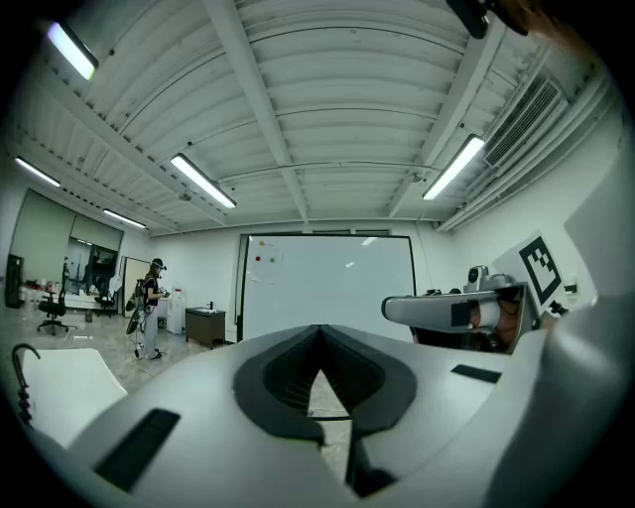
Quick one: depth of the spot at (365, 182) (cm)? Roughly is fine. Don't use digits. Two hundred seventeen centimetres.
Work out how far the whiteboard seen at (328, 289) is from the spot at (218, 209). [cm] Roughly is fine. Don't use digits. Three hundred twenty-one centimetres.
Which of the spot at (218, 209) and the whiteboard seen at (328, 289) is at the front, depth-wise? The whiteboard seen at (328, 289).
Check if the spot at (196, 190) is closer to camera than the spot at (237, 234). Yes.
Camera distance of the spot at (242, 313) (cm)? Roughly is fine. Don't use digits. Ninety-two centimetres.
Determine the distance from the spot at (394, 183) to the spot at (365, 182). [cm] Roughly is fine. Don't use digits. Forty-eight centimetres.
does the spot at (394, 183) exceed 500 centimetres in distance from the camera No.
